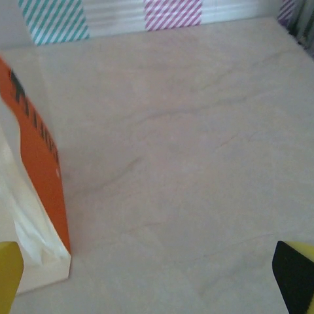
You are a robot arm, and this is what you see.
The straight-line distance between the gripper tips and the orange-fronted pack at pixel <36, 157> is 126 millimeters.
